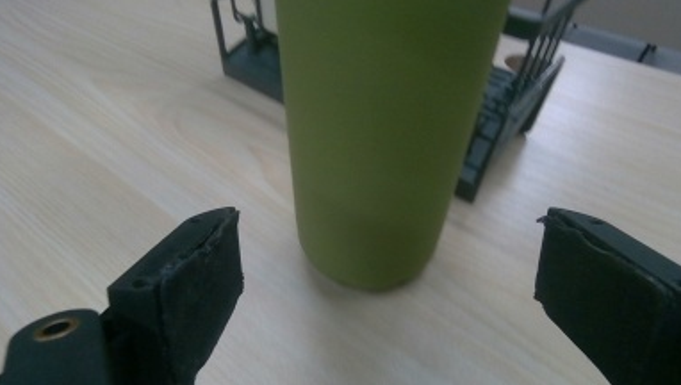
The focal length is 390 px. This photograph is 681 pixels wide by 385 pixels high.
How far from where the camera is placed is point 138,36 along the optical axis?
1.218 feet

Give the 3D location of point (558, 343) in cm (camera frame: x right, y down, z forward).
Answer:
(9.6, 6.7, 16.6)

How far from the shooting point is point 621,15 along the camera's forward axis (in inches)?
51.62

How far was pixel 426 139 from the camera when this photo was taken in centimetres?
12.1

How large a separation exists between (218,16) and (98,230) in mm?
181

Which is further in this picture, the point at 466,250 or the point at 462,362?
the point at 466,250

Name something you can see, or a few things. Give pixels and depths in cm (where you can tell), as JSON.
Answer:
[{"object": "green bottle", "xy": [387, 120], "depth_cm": 11.5}, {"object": "wire rack", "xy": [503, 100]}]

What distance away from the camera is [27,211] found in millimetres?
215

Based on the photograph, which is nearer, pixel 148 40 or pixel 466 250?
pixel 466 250

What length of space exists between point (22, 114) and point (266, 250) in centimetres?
21.8

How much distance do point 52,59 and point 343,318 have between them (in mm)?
338

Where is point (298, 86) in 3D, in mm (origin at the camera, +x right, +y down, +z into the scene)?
(-13, -33, 122)

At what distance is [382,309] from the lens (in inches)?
6.92

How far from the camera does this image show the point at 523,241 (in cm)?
20.5

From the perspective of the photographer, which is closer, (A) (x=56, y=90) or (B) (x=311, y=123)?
(B) (x=311, y=123)

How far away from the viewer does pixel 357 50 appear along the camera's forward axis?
10.2 centimetres

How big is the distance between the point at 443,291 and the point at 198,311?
5.29 inches

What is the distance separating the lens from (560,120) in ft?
0.95
